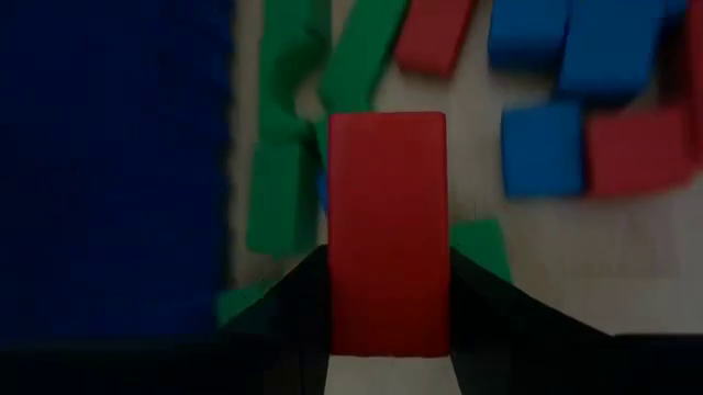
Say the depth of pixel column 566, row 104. 0.147 metres
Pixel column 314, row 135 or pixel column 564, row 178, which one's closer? pixel column 564, row 178
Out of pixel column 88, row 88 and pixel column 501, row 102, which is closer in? pixel column 88, row 88
